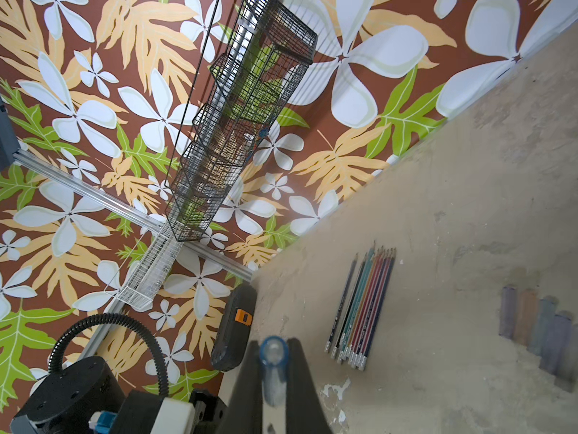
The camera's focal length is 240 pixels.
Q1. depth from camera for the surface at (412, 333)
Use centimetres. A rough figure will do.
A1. 34

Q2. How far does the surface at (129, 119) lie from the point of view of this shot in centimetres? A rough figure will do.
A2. 61

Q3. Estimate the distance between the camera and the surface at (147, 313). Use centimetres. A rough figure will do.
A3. 81

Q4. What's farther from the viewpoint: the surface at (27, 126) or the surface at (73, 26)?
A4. surface at (27, 126)

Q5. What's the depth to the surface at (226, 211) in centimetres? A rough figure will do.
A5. 83

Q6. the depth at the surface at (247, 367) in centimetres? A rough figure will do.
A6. 8

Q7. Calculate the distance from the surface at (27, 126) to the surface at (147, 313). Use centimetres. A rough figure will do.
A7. 67

